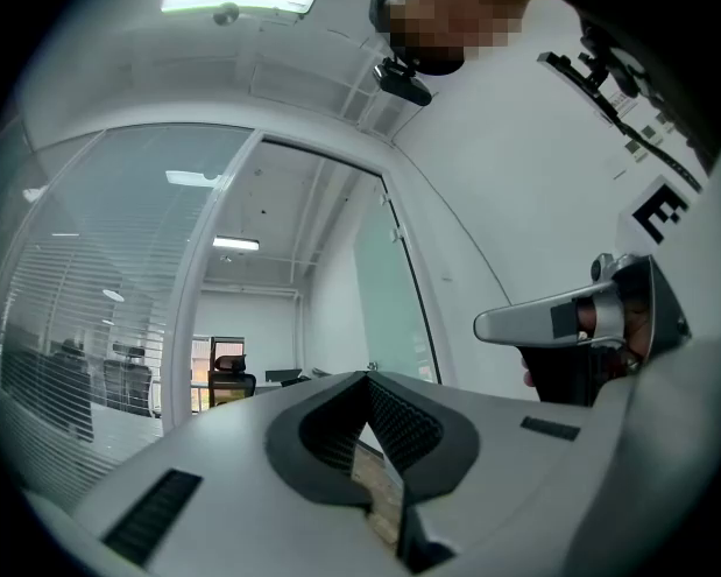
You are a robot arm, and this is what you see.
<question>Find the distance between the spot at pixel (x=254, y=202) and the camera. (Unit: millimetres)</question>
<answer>Approximately 2668mm</answer>
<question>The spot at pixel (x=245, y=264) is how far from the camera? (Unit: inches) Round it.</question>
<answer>Approximately 162in</answer>
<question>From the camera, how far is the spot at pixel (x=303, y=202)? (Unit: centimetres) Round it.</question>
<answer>Approximately 283cm</answer>
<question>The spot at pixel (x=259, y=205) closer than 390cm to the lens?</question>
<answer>Yes</answer>
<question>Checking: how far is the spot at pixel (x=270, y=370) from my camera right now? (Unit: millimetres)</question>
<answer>Approximately 3585mm</answer>
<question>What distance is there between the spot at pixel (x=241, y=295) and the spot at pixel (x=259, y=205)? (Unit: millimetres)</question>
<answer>Approximately 2334mm</answer>
